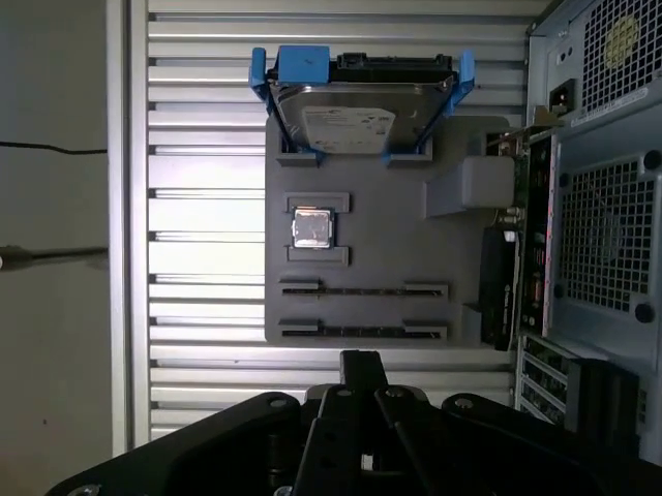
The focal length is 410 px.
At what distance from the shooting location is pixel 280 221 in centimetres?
36.2

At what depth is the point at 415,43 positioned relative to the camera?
1.192 feet

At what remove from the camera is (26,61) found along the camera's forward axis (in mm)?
1147

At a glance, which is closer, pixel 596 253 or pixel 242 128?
pixel 596 253

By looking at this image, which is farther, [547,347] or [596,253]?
[547,347]

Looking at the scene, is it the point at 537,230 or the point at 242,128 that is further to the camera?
the point at 242,128

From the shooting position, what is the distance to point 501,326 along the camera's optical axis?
0.299 m

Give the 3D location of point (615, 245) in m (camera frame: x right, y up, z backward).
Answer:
(0.172, 0.005, -0.245)

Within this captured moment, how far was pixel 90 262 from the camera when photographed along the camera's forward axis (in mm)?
1175

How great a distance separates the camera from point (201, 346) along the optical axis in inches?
14.90

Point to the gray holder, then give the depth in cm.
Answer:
(455, 259), 36.3 cm

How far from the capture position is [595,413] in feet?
0.764

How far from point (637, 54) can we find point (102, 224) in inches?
49.12

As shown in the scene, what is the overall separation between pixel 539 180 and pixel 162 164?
0.326 meters

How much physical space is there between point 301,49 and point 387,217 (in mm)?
182

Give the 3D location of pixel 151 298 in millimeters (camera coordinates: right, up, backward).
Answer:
(-168, -42, -380)

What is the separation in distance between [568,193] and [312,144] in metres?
0.192

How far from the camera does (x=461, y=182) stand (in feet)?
0.765
